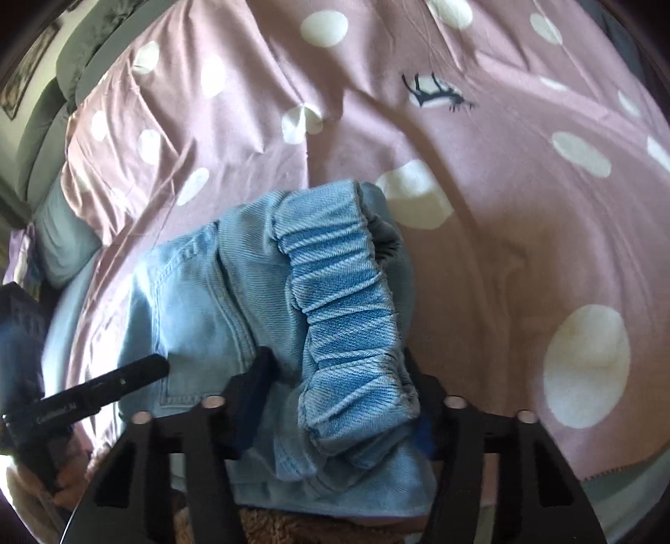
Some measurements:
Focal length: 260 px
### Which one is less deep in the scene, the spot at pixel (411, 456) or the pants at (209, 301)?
The spot at pixel (411, 456).

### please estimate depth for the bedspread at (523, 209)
13.5 cm.

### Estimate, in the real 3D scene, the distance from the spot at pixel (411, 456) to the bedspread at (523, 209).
16.4 cm.

